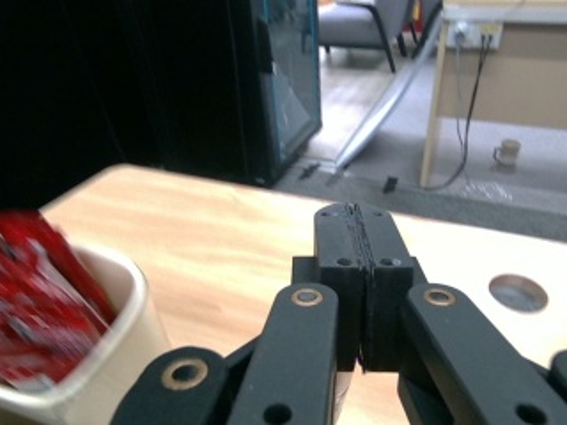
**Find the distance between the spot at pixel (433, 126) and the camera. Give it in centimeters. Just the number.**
151.4

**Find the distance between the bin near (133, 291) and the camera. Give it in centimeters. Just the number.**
18.5

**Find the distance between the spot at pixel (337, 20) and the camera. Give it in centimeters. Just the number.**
308.3

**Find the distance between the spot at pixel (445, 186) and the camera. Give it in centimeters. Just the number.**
166.3

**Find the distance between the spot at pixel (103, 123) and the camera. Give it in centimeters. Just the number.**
143.8

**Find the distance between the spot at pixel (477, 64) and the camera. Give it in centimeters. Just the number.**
127.3

